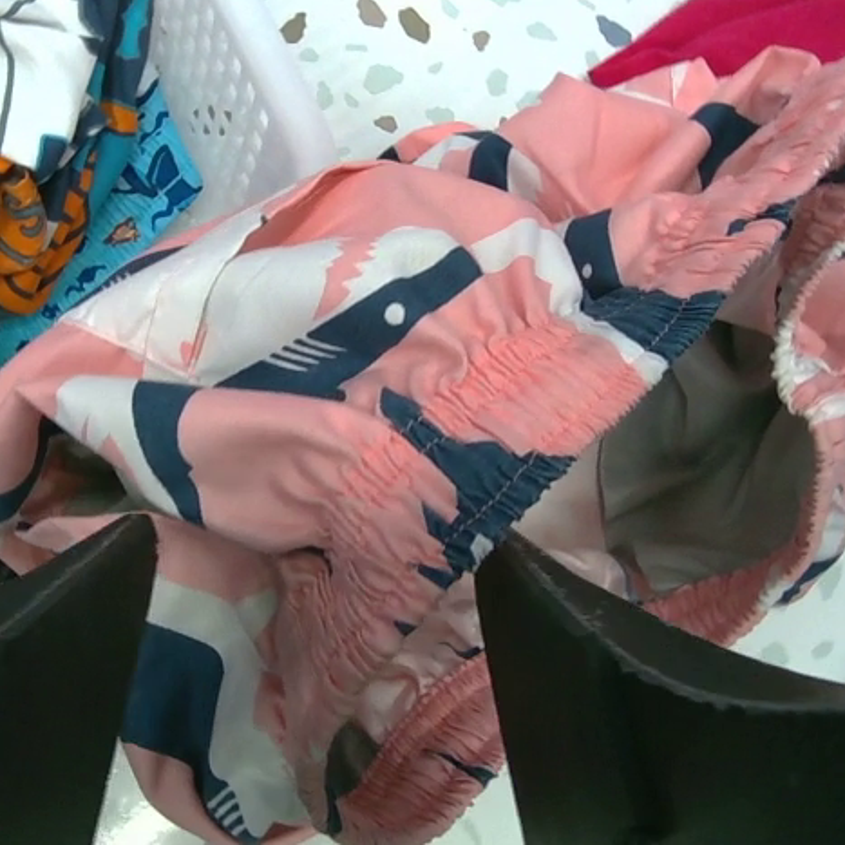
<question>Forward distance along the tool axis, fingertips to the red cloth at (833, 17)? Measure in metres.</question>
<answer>0.295 m</answer>
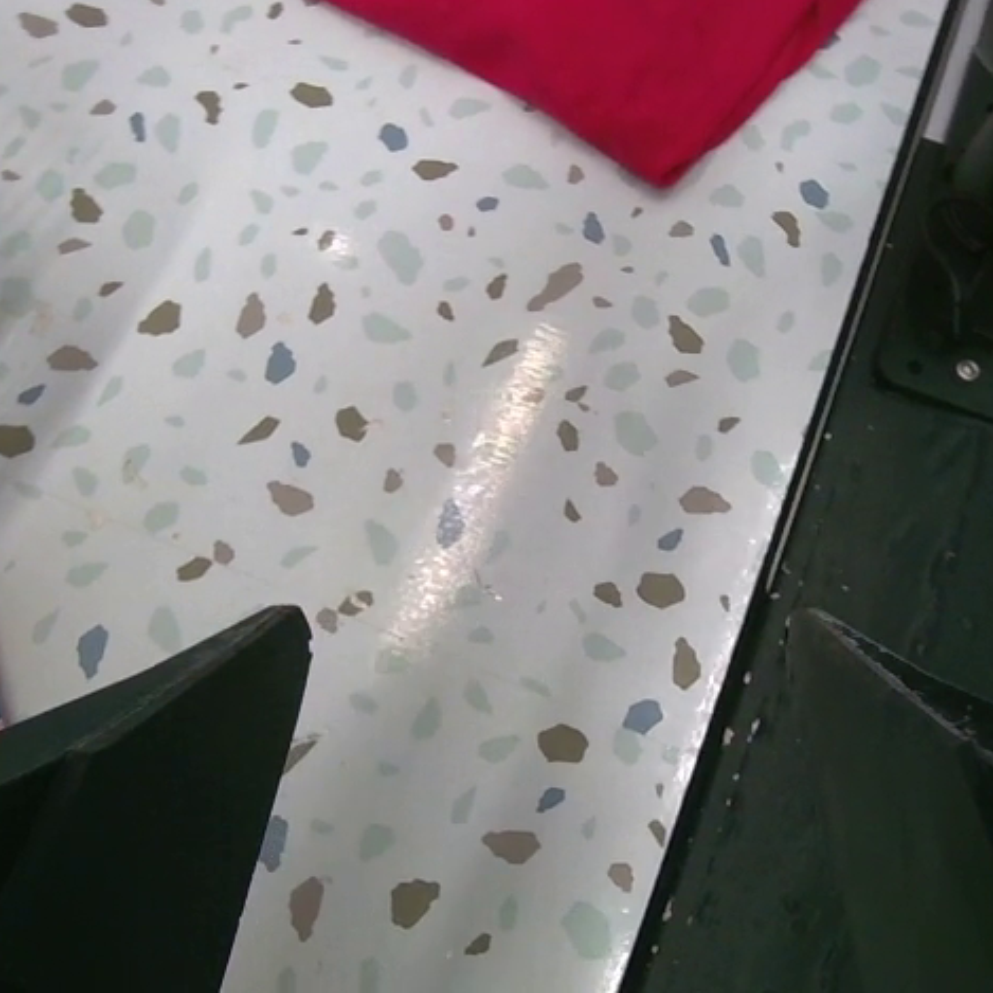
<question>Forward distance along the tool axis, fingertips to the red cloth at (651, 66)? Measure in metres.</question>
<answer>0.310 m</answer>
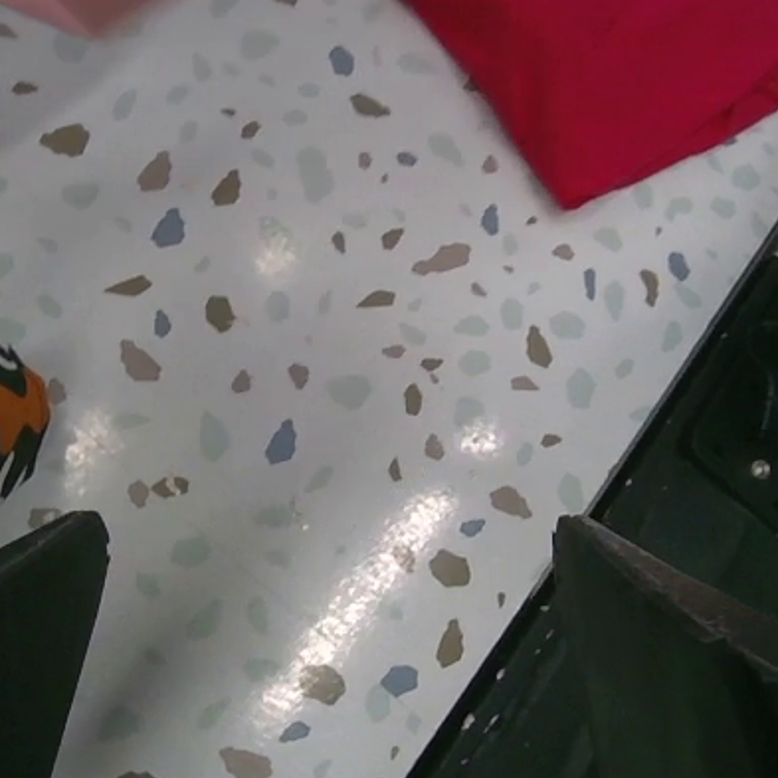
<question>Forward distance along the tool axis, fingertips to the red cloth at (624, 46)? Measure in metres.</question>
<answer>0.308 m</answer>
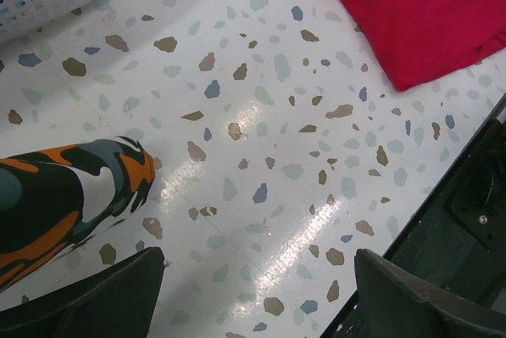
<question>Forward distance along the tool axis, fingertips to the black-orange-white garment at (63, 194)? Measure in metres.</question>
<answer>0.007 m</answer>
